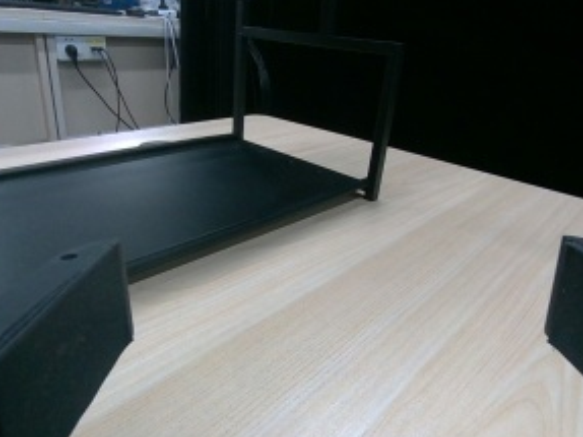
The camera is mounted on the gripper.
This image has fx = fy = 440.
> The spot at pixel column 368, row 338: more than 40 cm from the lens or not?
no
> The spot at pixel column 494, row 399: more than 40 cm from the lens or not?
no
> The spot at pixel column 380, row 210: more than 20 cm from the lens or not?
yes
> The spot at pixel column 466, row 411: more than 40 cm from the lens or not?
no
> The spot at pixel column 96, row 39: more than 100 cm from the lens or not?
yes
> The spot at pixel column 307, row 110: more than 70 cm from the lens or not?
yes
